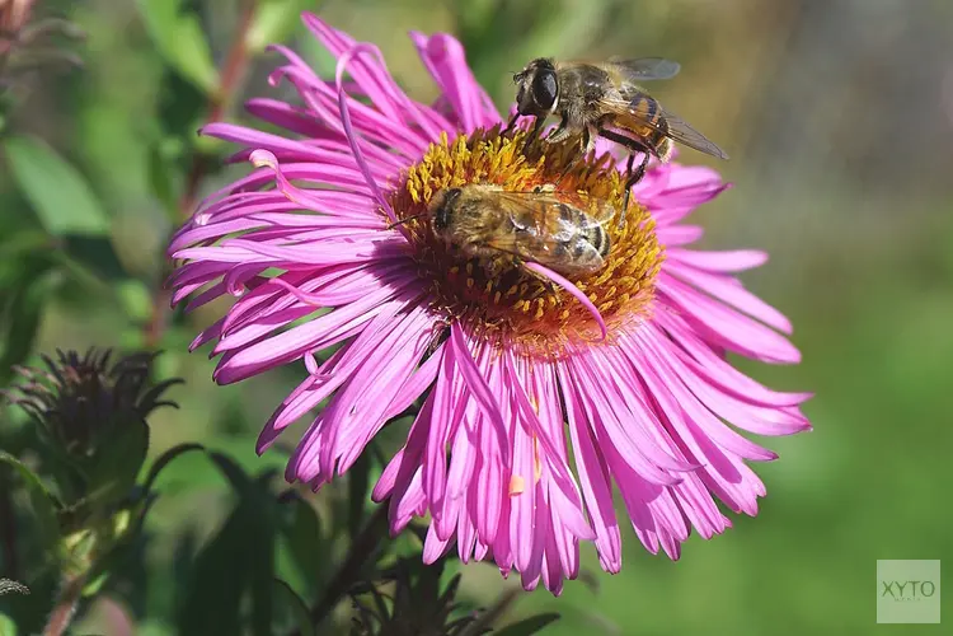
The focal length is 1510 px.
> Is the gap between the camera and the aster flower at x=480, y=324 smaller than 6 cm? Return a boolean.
False
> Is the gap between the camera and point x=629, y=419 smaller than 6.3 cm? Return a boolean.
False
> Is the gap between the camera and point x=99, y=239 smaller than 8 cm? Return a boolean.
False
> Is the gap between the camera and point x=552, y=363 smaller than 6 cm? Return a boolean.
False
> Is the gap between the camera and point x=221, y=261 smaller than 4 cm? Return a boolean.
False
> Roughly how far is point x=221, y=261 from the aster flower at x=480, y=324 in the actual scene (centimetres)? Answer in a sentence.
My estimate is 2.0 cm.
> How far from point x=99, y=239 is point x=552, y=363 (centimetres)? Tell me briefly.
approx 4.9 cm
